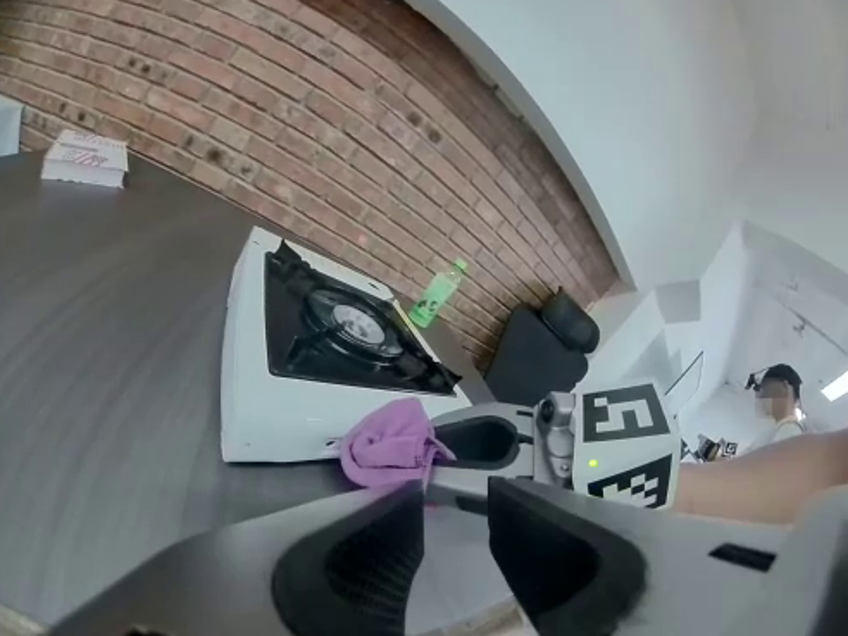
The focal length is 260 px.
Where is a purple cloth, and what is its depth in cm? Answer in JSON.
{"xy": [390, 447], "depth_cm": 17.1}
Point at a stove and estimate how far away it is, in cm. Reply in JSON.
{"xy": [321, 347], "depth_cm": 21.2}
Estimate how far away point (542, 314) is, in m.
1.003
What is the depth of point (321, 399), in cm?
17.0
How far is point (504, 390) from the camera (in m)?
1.017
